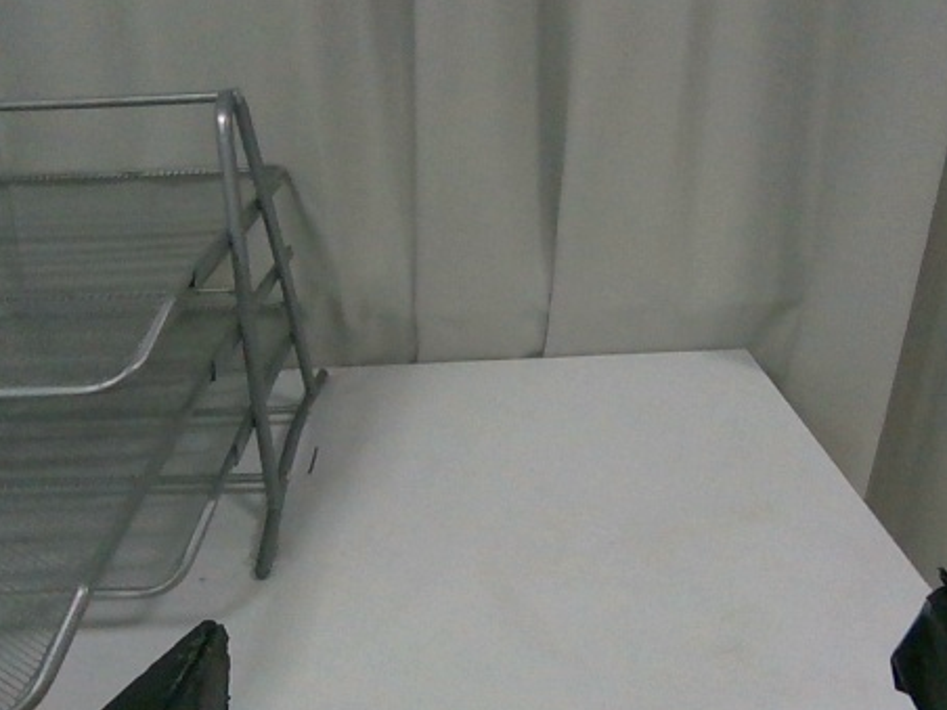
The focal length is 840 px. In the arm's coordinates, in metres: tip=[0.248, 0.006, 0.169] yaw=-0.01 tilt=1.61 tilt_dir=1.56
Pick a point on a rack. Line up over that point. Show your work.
Rack: pixel (250, 325)
Spot straight below the gripper: below the image
Offset right in the image ≈ -0.142 m
Offset up in the image ≈ 0.398 m
Image right, in the arm's axes = (cos(yaw), sin(yaw)) = (cos(-0.01), sin(-0.01)) = (1.000, -0.010)
Image up, in the arm's axes = (-sin(yaw), cos(yaw)) = (0.010, 1.000)
Move = offset right × image right + offset up × image up = -0.142 × (1.000, -0.010) + 0.398 × (0.010, 1.000) = (-0.138, 0.399) m
Target = tip + move = (0.248, 0.006) + (-0.138, 0.399) = (0.110, 0.405) m
Distance to move = √((-0.138)² + 0.399²) = 0.422 m
Already lined up (within 0.02 m)? 0.422 ≥ 0.02, so no
